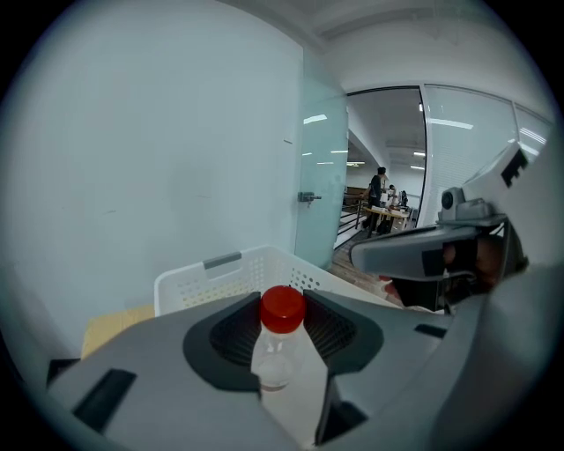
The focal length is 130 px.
(1) i need the depth for pixel x=190, y=127
(in inches) Format: JSON
Solution: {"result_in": 18.5}
(2) i need the depth for pixel x=184, y=247
(in inches) Format: JSON
Solution: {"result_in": 23.6}
(3) i need the depth for pixel x=271, y=166
(in inches) Format: JSON
Solution: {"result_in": 33.5}
(4) i need the depth for pixel x=254, y=203
(in inches) Format: JSON
Solution: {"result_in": 33.0}
(5) i need the depth for pixel x=258, y=134
(in inches) Format: JSON
Solution: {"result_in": 28.3}
(6) i need the depth for pixel x=296, y=160
(in inches) Format: JSON
Solution: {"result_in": 38.7}
(7) Say the depth of pixel x=316, y=210. (in inches) Format: JSON
Solution: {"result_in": 47.8}
